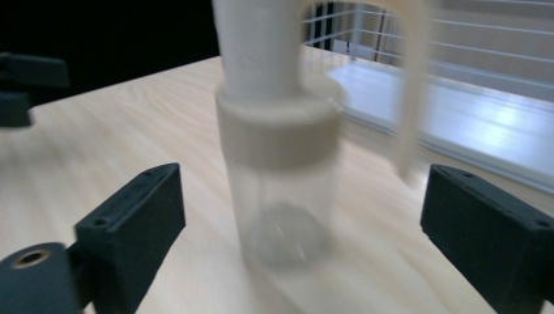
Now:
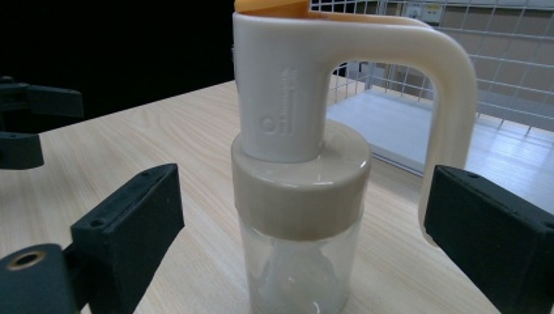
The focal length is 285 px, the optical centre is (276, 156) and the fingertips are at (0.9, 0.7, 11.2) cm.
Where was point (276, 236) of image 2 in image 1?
[259, 169]
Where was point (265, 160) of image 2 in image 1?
[246, 99]
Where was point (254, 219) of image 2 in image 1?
[239, 155]
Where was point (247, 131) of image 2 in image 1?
[229, 72]
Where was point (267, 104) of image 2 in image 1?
[244, 42]
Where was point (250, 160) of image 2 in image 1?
[232, 101]
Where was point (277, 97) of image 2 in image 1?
[253, 35]
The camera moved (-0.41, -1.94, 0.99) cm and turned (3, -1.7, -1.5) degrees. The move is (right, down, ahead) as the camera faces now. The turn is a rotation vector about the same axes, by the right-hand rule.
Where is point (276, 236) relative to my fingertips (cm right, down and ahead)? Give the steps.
Same point in image 1: (259, 169)
Lens distortion: small
Without the rotation = (259, 169) rotated by (-3, 1.7, 1.5) degrees = (267, 184)
Disparity in y = 184 − 236 = -52 px
Pixels from centre = 184 − 156 = 28 px
Depth = (focal length × move down − pixels from centre × move ahead) / disparity = (285 × (-1.94) − 28 × 0.99) / (-52) = (-552.9 − 27.72) / (-52) = -580.62 / (-52) = 11.2 cm
Right of the camera = (x − centre x) × depth / focal length = (276 − 276) × 11.2 / 285 = 0.0 cm
Down from the camera = (y − centre y) × depth / focal length = (236 − 156) × 11.2 / 285 = 3.1 cm
Offset = (right, down, depth) − fingertips = (0.0, 3.1, 11.2) − (0.9, 0.7, 11.2) = (-0.9, 2.4, 0.0) cm
Between the fingers? no
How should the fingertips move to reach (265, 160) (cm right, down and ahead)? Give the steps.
Same point in image 1: (246, 99)
Lens distortion: small
Without the rotation = (246, 99) rotated by (-3, 1.7, 1.5) degrees = (256, 114)
Disparity in y = 114 − 160 = -46 px
Pixels from centre = 114 − 156 = -42 px
Depth = (focal length × move down − pixels from centre × move ahead) / disparity = (285 × (-1.94) − (-42) × 0.99) / (-46) = (-552.9 − (-41.58)) / (-46) = -511.32 / (-46) = 11.1 cm
Right of the camera = (x − centre x) × depth / focal length = (265 − 276) × 11.1 / 285 = -0.4 cm
Down from the camera = (y − centre y) × depth / focal length = (160 − 156) × 11.1 / 285 = 0.2 cm
Offset = (right, down, depth) − fingertips = (-0.4, 0.2, 11.1) − (0.9, 0.7, 11.2) = (-1.3, -0.5, -0.1) cm
Between the fingers? yes
